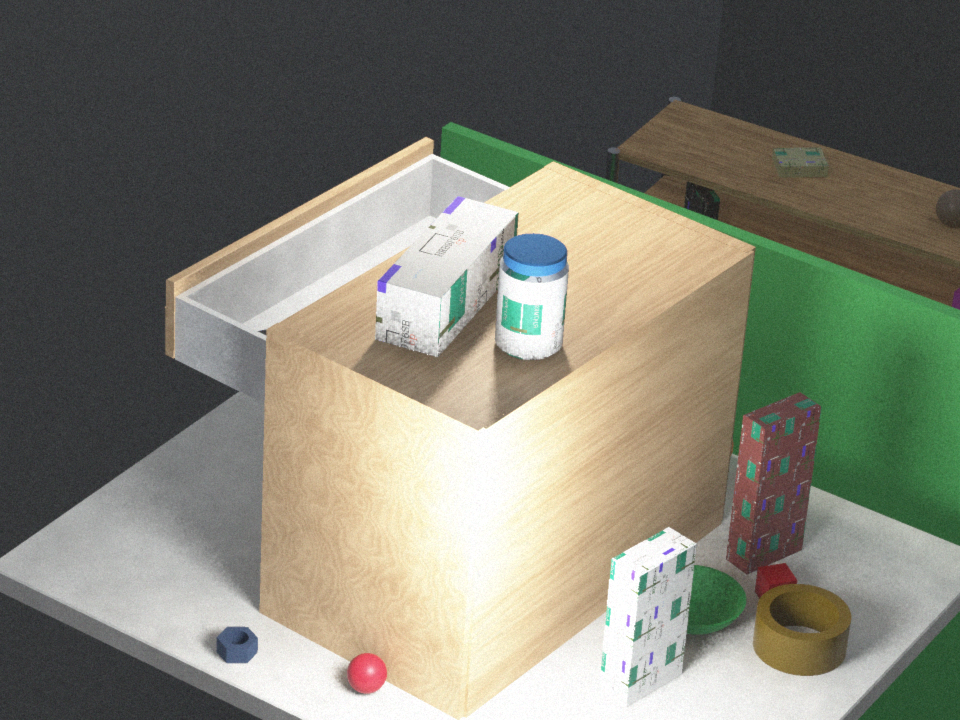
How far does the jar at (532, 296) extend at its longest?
About 0.13 m.
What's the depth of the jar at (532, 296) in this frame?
About 3.20 m.
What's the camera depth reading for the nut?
About 3.38 m.
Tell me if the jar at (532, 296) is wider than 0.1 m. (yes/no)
No.
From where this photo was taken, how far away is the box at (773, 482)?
About 3.52 m.
